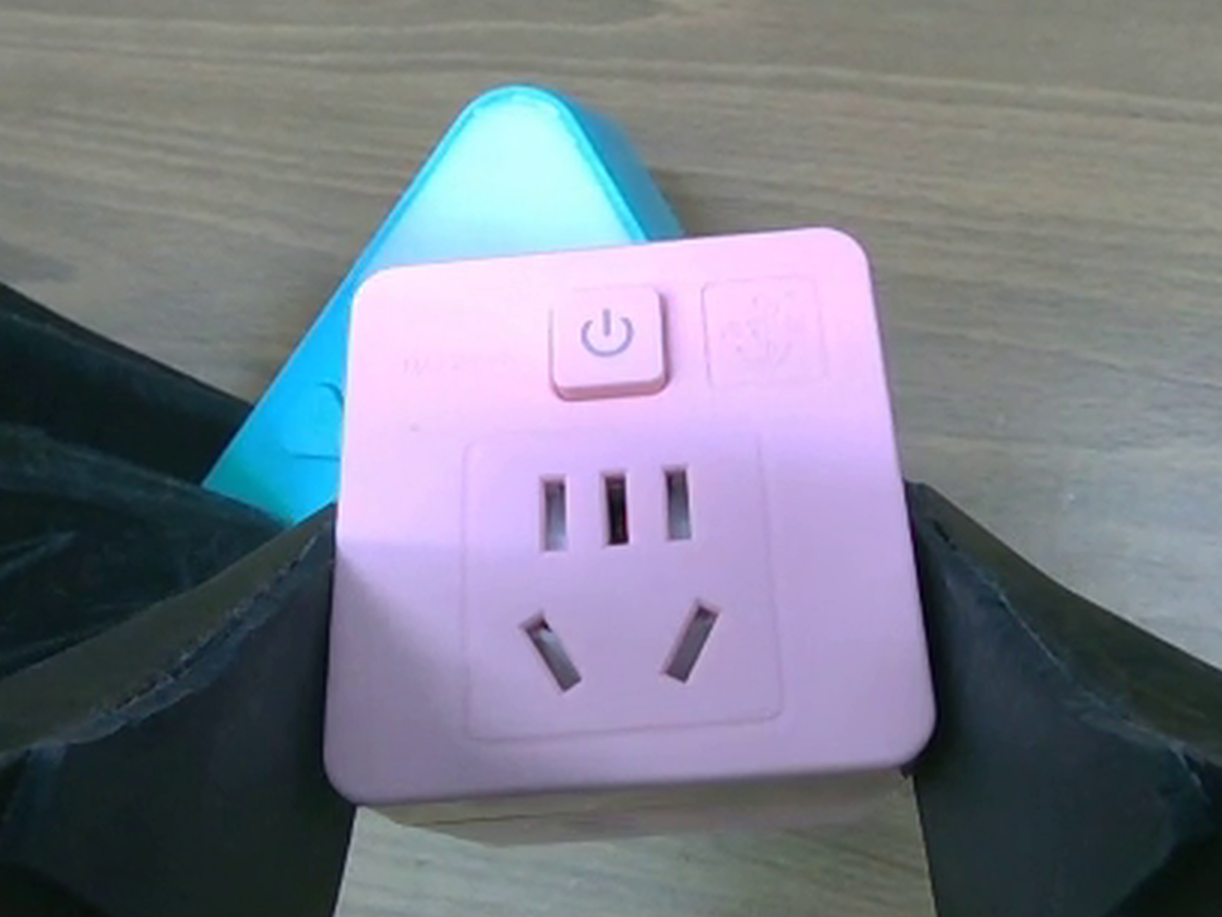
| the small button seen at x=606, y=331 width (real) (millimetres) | 12 |
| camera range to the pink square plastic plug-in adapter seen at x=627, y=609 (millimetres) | 117 |
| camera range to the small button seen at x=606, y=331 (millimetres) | 126 |
